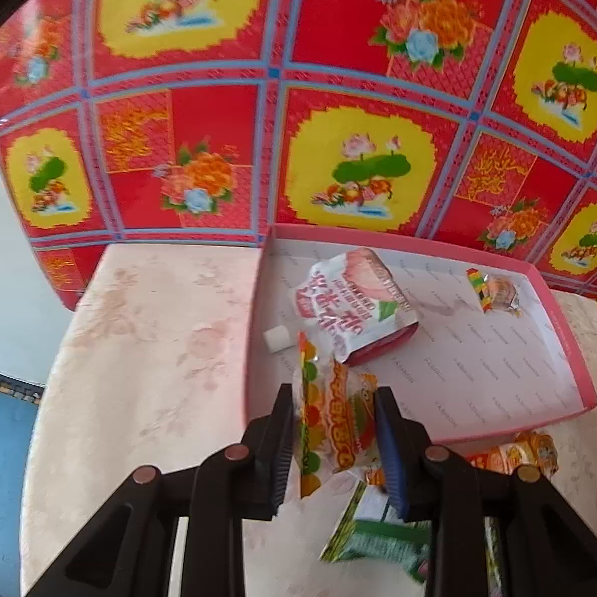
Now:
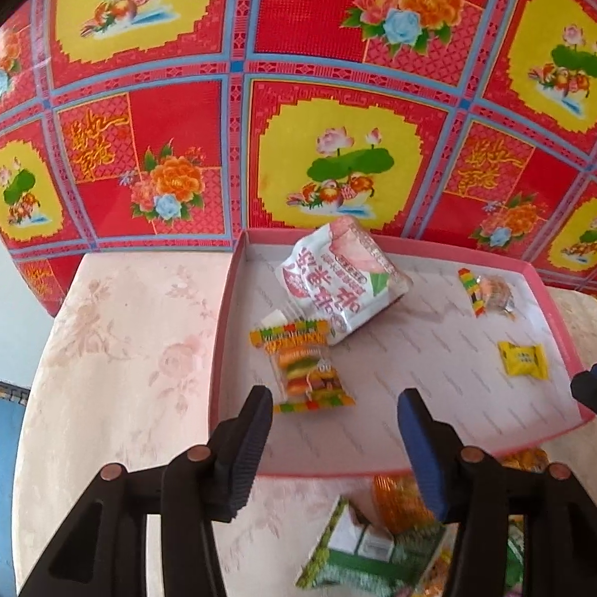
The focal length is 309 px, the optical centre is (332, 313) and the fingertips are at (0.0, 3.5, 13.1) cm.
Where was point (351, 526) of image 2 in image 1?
[377, 495]
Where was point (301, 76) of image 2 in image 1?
[332, 86]
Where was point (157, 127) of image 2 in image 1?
[194, 124]
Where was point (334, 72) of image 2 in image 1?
[361, 84]
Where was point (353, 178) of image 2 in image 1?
[373, 181]
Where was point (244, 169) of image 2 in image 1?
[274, 168]
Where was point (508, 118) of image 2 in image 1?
[512, 129]
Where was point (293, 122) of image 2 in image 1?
[322, 127]
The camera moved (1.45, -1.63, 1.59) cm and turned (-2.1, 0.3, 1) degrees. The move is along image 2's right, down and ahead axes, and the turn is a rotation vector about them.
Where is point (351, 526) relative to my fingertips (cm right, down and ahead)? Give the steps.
Same point in image 1: (377, 495)
Lens distortion: too large to triangulate
Depth ≈ 12.3 cm
Right of the camera ≈ 0.9 cm
Down from the camera ≈ 10.3 cm
From the fingertips = (right, down, depth) - fingertips = (0.9, 10.3, 12.3) - (0.0, 3.5, 13.1) = (0.9, 6.8, -0.8) cm
Between the fingers? no
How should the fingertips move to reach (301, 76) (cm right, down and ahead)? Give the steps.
Same point in image 1: (332, 86)
Lens distortion: too large to triangulate
Depth ≈ 14.4 cm
Right of the camera ≈ -1.9 cm
Down from the camera ≈ -14.2 cm
From the fingertips = (right, down, depth) - fingertips = (-1.9, -14.2, 14.4) - (0.0, 3.5, 13.1) = (-1.9, -17.7, 1.3) cm
Between the fingers? no
